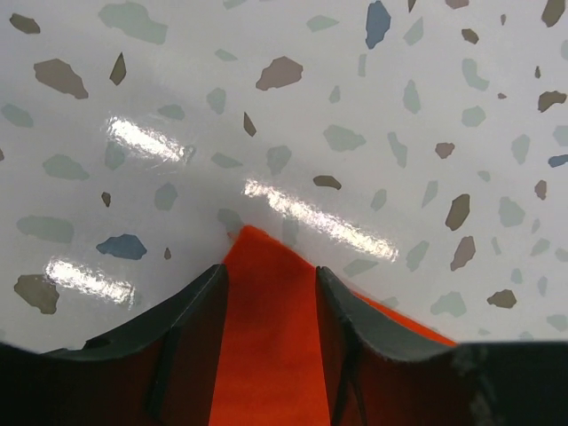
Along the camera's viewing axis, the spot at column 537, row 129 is 18.7cm out.
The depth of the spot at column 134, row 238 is 15.0cm.
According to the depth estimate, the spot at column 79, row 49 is 13.8cm from the camera.
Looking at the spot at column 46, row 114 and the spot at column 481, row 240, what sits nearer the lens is the spot at column 46, row 114.
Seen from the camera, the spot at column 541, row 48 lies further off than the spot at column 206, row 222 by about 2.6cm.
